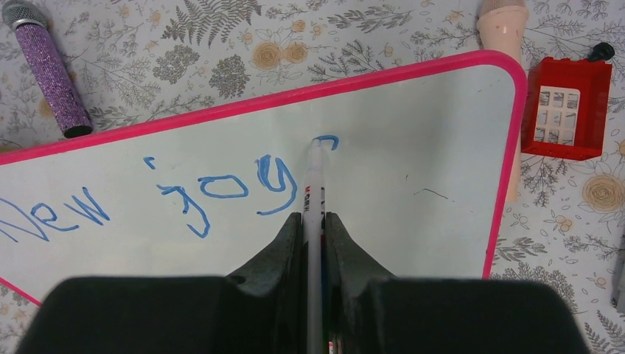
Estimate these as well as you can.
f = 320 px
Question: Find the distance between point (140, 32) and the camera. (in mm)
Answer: 476 mm.

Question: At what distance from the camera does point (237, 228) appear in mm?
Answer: 228 mm.

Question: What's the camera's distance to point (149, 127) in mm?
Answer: 175 mm.

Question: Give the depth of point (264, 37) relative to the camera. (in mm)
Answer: 435 mm.

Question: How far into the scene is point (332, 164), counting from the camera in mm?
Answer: 188 mm.

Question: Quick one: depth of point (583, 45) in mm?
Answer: 358 mm.

